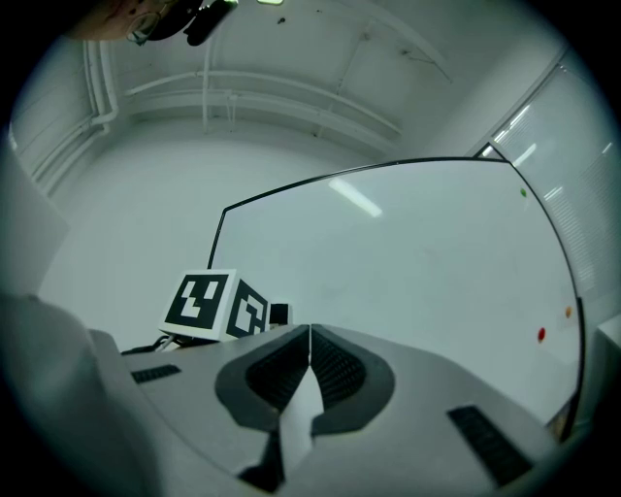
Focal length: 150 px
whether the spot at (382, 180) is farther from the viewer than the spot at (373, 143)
No
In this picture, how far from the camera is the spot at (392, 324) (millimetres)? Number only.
223
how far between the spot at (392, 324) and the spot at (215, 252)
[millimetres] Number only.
511
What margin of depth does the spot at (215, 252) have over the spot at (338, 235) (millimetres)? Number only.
99
